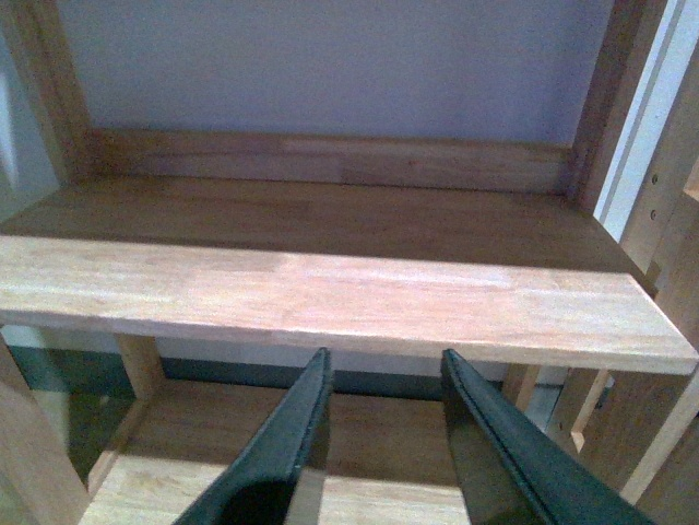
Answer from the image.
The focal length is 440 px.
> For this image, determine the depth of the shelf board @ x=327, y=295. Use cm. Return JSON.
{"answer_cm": 35.5}
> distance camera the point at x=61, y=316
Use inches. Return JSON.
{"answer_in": 13.2}
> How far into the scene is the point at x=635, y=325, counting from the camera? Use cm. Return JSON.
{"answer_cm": 32.7}
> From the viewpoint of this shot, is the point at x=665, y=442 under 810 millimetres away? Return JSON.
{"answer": true}
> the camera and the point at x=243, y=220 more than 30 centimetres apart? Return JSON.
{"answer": true}
